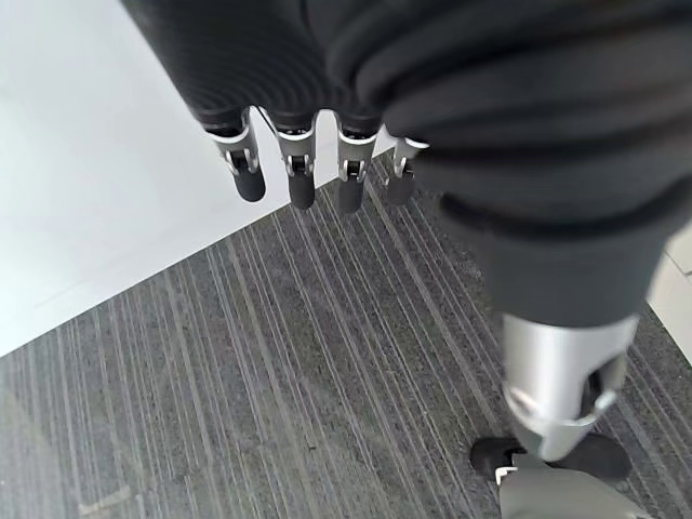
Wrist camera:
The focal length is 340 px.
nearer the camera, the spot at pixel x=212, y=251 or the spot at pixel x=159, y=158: The spot at pixel x=159, y=158.
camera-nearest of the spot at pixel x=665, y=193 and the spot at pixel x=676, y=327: The spot at pixel x=665, y=193.
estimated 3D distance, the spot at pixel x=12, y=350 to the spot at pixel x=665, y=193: 114.6cm.
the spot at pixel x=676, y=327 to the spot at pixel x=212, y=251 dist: 76.6cm.
